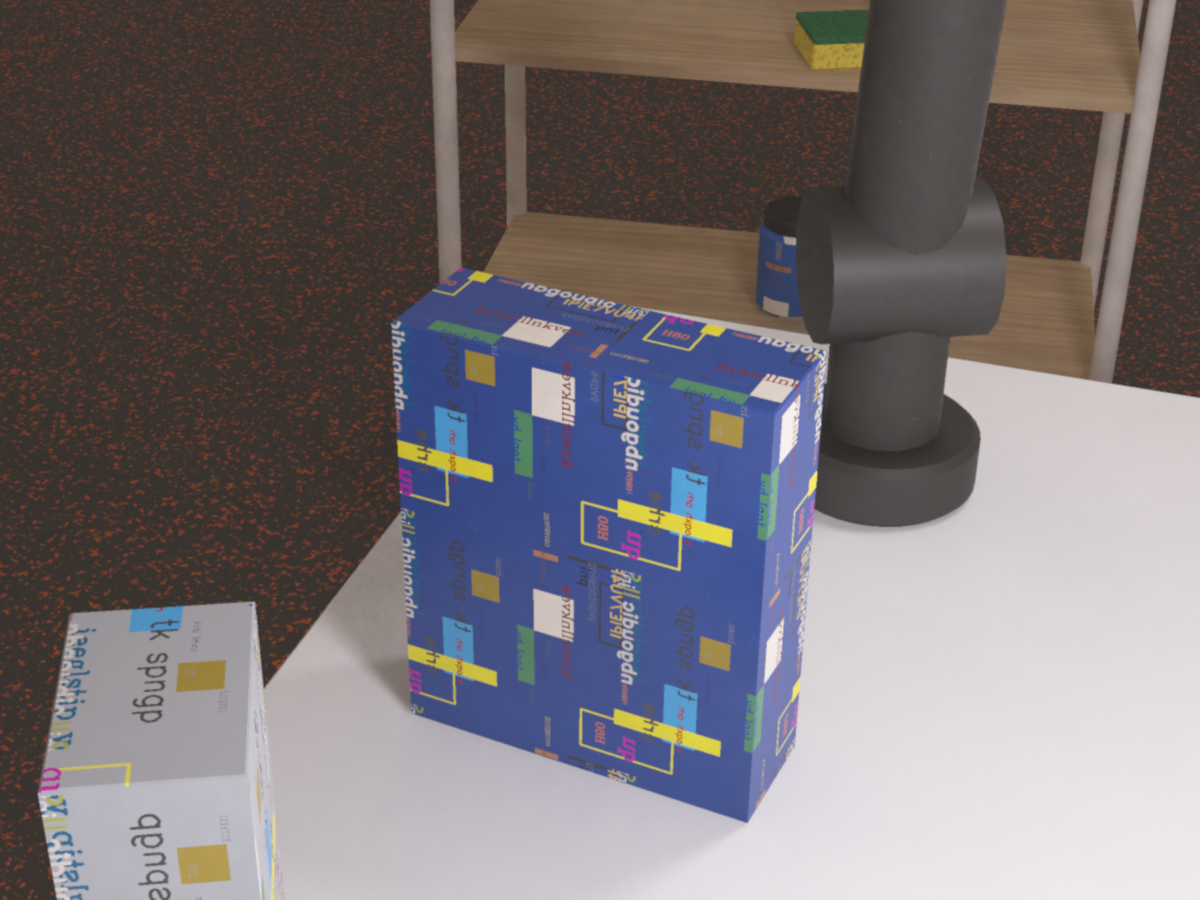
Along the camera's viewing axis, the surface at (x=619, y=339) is 760 millimetres out.
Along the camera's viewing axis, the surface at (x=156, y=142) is 3009 millimetres out.
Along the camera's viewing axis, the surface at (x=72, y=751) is 614 millimetres out.
